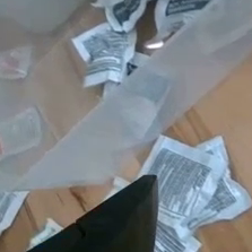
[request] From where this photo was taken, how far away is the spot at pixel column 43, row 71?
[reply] About 0.314 m.
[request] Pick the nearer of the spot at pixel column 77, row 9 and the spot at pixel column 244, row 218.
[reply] The spot at pixel column 244, row 218.
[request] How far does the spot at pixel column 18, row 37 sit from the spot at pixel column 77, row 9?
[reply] About 0.049 m.
